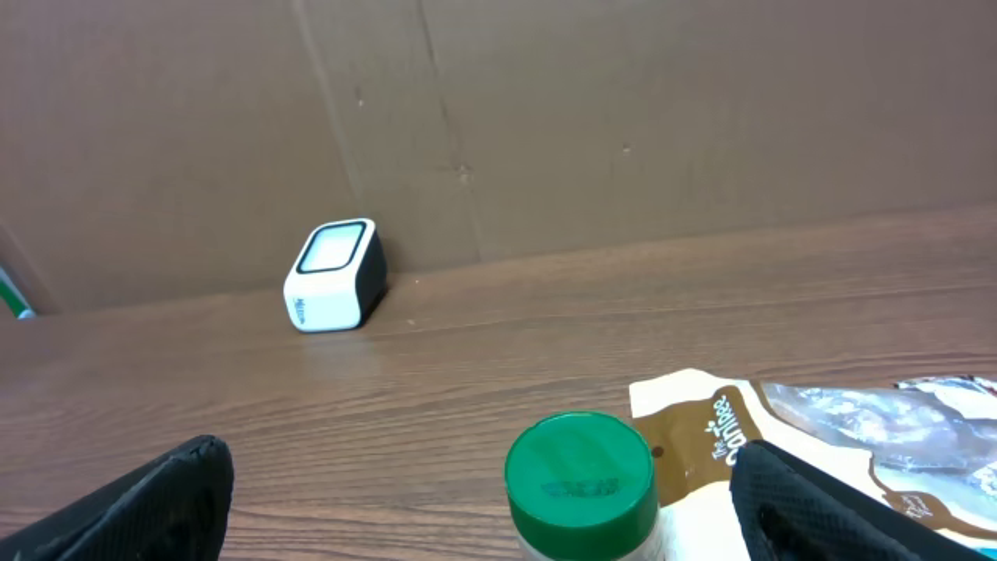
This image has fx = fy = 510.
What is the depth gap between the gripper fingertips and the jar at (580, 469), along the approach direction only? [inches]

3.6 in.

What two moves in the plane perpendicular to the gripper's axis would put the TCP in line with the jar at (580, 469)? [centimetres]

3.7 cm to the right and 9.5 cm down.

